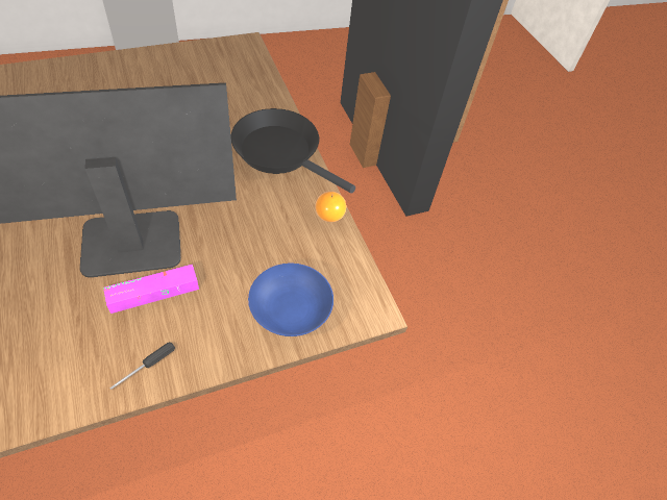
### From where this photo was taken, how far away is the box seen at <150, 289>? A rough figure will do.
114 centimeters

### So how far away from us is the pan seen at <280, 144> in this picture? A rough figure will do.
150 centimeters

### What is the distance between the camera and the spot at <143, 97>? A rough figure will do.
94 centimeters

